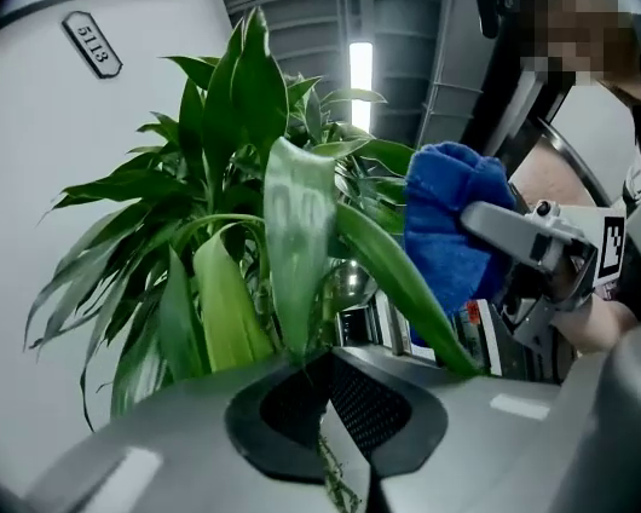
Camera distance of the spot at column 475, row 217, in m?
It's 0.10 m away.
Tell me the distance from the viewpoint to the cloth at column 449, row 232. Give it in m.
0.12 m.
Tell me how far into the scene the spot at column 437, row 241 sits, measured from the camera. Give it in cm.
The spot at column 437, row 241 sits about 12 cm away.
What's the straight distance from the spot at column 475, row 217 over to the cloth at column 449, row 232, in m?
Straight line: 0.02 m.
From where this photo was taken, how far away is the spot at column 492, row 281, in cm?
Around 11 cm.
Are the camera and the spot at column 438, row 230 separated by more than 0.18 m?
no
